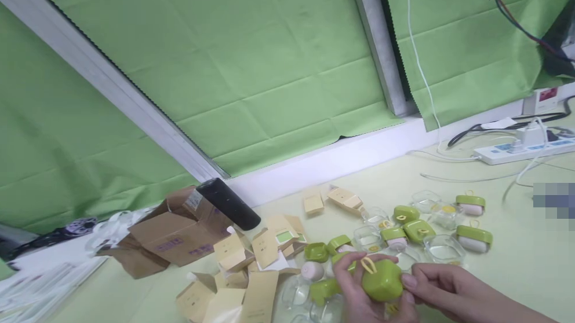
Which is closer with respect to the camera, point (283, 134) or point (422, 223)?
point (422, 223)

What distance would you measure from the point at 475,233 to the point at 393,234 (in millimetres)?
124

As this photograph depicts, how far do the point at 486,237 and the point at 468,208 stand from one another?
7.0 centimetres

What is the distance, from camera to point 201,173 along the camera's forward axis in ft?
2.295

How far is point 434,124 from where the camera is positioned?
55.6 centimetres

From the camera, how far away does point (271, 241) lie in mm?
414

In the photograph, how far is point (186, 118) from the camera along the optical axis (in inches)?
24.85

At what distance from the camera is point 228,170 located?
0.759 m

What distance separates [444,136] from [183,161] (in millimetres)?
898

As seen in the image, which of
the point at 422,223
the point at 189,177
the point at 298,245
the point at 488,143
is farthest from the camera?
the point at 189,177

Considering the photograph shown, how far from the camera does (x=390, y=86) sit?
22.04 inches

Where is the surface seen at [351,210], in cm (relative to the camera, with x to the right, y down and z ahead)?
(15.6, 15.8, 43.8)

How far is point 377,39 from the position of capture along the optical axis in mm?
490

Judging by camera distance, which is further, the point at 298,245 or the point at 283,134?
the point at 283,134

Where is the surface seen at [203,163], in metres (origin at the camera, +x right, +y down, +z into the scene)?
(-0.280, 0.006, 0.680)

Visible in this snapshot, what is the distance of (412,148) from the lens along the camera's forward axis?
1.928 feet

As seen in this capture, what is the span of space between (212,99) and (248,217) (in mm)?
477

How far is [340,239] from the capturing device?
1.182ft

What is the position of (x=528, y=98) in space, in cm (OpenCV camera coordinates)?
(83.2, -28.8, 51.7)

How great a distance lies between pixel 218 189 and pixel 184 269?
29.4 centimetres

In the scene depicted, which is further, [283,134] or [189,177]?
[189,177]

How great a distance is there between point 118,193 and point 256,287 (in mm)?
773

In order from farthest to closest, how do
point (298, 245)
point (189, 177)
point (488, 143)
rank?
1. point (189, 177)
2. point (488, 143)
3. point (298, 245)
